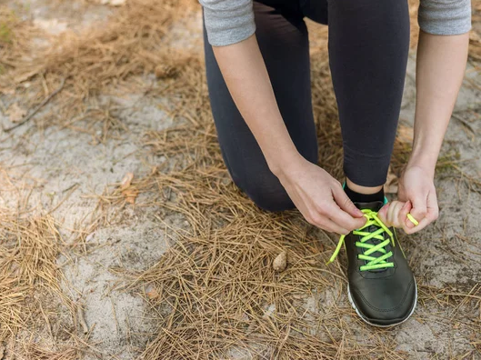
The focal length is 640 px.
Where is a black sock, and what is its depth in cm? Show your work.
Pixel: (365, 196)
Opposite edges: (345, 192), (384, 197)
Apparent span = sqrt((384 - 345)^2 + (197 - 192)^2) = 39 px
Actual span ≈ 5.7 cm
Depth = focal length * actual span / apparent span = 640 * 5.7 / 39 = 93.5 cm
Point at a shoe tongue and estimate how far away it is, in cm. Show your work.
Pixel: (373, 227)
Opposite edges: (369, 202), (379, 272)
Apparent span = sqrt((379 - 369)^2 + (272 - 202)^2) = 71 px
Actual span ≈ 10.3 cm
Depth = focal length * actual span / apparent span = 640 * 10.3 / 71 = 92.8 cm
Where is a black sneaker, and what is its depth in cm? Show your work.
Pixel: (377, 272)
Opposite edges: (361, 203), (391, 325)
Apparent span = sqrt((391 - 361)^2 + (325 - 203)^2) = 126 px
Actual span ≈ 18.2 cm
Depth = focal length * actual span / apparent span = 640 * 18.2 / 126 = 92.4 cm
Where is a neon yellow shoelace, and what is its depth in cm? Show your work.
Pixel: (370, 246)
Opposite edges: (365, 270), (375, 212)
Apparent span = sqrt((375 - 365)^2 + (270 - 212)^2) = 59 px
Actual span ≈ 8.6 cm
Depth = focal length * actual span / apparent span = 640 * 8.6 / 59 = 93.3 cm
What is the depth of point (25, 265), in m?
0.992
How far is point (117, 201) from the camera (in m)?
1.075
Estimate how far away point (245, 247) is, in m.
0.998
